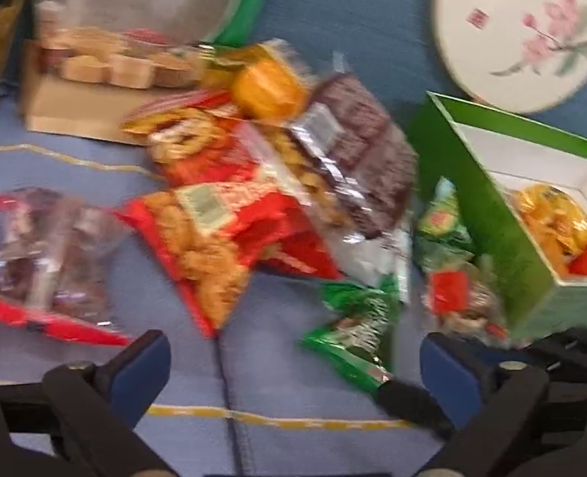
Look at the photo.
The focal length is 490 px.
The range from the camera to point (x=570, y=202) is 14.0 inches.
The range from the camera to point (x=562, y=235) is 13.3 inches.
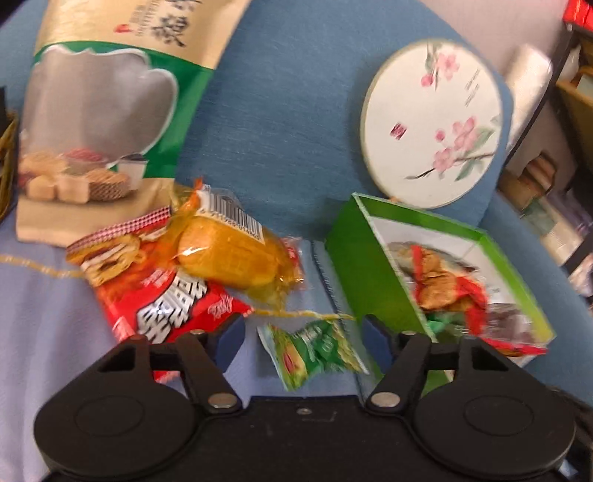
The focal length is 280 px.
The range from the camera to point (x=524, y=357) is 7.6 inches.
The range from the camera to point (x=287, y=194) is 10.7 inches.
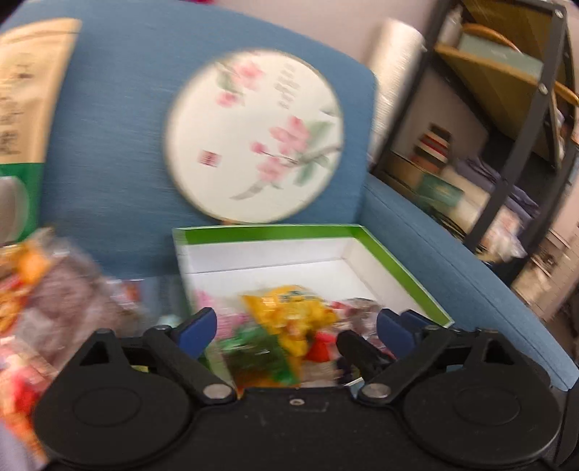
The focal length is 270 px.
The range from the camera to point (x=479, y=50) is 12.8 inches.
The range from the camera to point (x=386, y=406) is 2.1 inches.
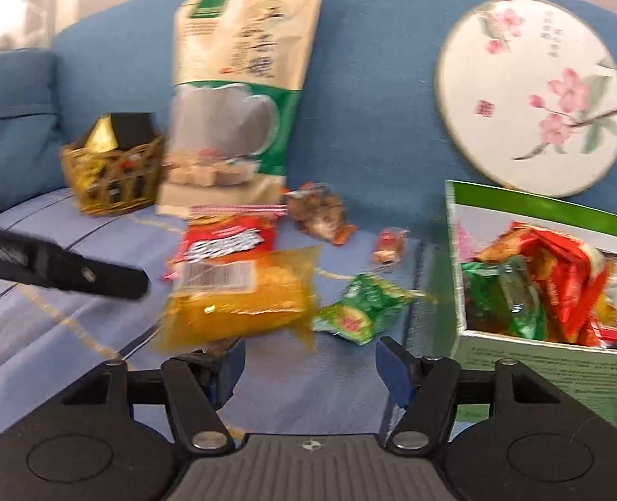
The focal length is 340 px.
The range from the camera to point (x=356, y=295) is 8.6 inches.
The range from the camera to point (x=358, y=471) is 1.9 inches.
